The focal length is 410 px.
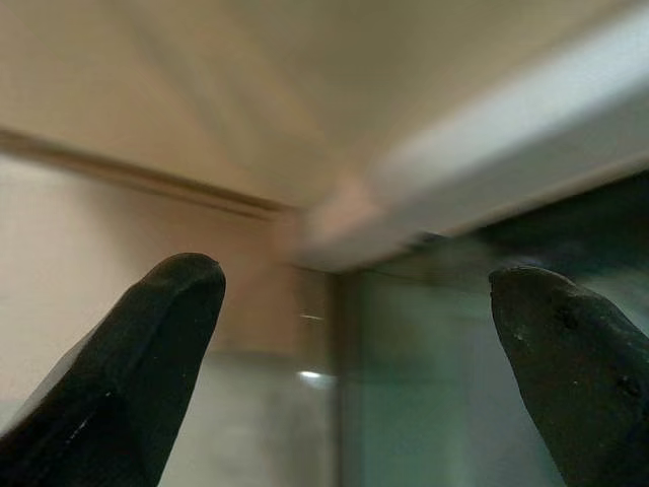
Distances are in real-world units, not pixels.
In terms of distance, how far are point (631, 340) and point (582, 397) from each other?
0.044 feet

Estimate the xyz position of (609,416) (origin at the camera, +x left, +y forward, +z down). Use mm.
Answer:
(-46, 66, 29)

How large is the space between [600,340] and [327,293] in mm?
825

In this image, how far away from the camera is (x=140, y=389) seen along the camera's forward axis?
6.3 cm

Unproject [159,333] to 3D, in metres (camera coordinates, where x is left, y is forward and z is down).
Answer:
(0.027, 0.067, 0.016)

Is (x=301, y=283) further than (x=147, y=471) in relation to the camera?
Yes

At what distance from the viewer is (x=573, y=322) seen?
0.074 metres

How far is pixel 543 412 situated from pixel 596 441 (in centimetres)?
1.1

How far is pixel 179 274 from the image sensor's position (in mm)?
81

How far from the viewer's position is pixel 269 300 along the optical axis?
2.651 feet

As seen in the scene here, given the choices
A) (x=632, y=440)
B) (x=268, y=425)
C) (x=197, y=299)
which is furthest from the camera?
(x=268, y=425)

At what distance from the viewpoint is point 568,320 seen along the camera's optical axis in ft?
0.244

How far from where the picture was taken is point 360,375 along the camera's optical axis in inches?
33.46

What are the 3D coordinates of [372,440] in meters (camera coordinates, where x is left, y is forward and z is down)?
(-0.096, 0.826, 0.407)

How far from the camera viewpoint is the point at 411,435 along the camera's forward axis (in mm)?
819

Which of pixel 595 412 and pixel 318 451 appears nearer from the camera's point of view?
pixel 595 412

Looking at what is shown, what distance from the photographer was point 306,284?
86.5 centimetres

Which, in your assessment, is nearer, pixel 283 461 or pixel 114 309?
pixel 114 309

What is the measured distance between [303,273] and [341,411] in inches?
11.29

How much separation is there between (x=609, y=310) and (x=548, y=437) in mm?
26

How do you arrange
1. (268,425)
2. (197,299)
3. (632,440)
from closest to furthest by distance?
(632,440) < (197,299) < (268,425)

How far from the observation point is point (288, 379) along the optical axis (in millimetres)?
795

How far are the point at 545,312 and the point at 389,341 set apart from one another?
0.807 m
